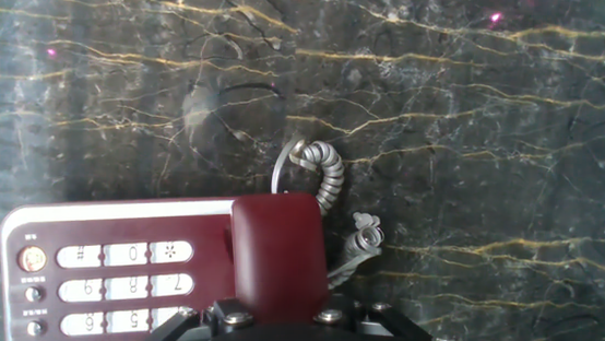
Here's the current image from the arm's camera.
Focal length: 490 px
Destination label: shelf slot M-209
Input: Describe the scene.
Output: A dark red desk phone with white buttons sits on a dark marble-patterned surface with gold and white veins. Its grey coiled cord lies beside the handset. Part of a black gripper shows at the bottom edge.
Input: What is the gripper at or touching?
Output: Apparently the red phone handset
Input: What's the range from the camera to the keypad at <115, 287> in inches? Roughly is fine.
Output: 10
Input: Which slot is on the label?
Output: M-209
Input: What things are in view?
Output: A dark red phone with a handset and keypad, a grey coiled cord, a dark veined surface and part of a black gripper.
